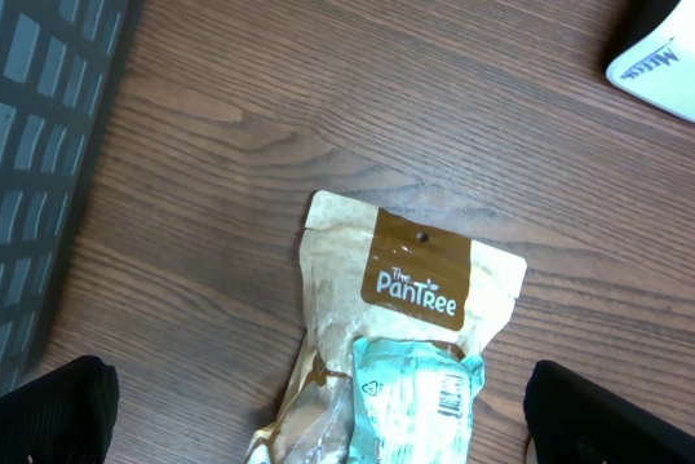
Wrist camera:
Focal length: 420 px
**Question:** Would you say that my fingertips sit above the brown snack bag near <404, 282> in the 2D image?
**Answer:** no

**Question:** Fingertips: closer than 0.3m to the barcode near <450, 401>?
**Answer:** yes

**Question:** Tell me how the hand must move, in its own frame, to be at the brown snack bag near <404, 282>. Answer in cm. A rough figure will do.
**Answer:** right 6cm; down 7cm; forward 15cm

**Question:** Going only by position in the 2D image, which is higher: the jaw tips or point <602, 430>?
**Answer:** the jaw tips

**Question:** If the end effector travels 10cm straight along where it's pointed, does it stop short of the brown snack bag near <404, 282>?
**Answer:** yes

